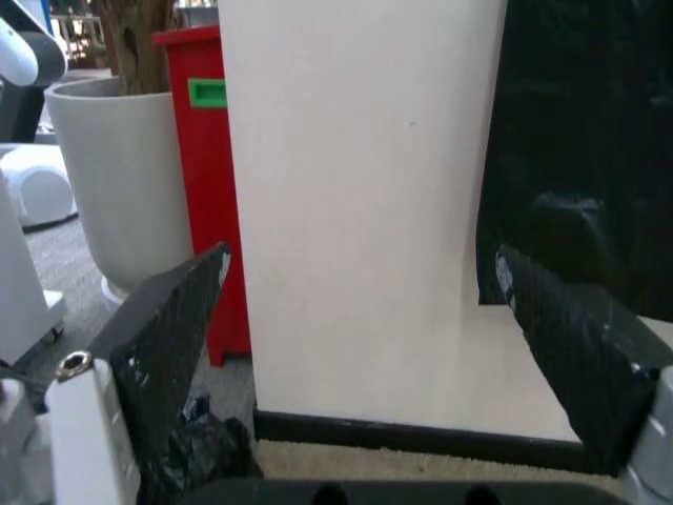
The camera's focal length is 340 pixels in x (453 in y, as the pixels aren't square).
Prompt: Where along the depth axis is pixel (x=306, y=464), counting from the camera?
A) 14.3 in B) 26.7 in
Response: B)

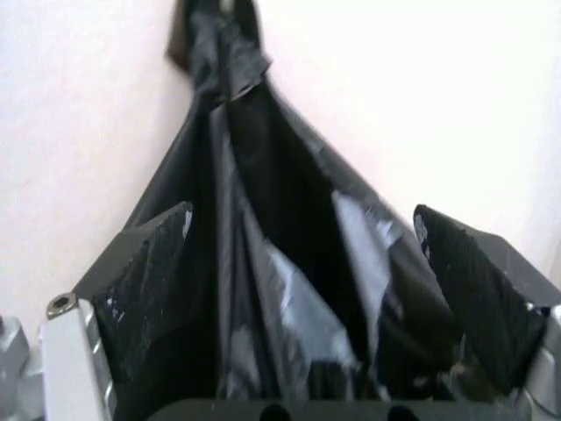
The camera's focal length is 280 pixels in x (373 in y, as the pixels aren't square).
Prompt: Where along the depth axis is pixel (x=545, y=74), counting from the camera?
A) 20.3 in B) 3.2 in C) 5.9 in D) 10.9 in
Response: A)

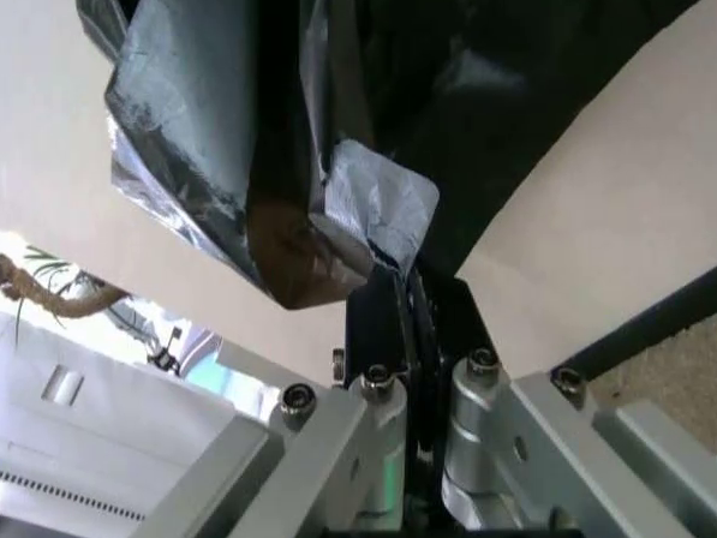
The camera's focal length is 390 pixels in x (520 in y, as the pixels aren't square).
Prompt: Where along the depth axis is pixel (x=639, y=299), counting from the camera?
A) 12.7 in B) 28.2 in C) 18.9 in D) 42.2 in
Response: C)

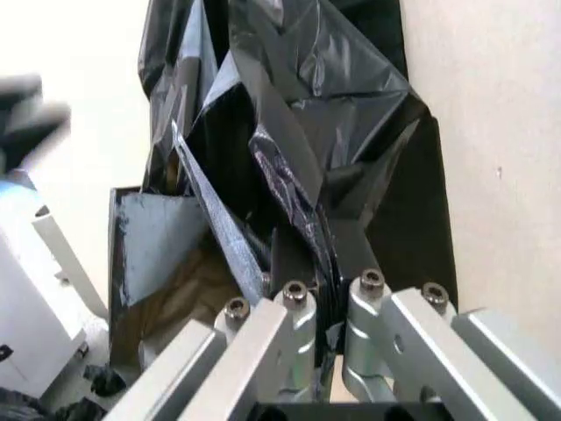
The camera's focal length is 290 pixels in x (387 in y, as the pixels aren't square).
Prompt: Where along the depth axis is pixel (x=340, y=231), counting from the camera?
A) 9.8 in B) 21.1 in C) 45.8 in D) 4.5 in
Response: D)

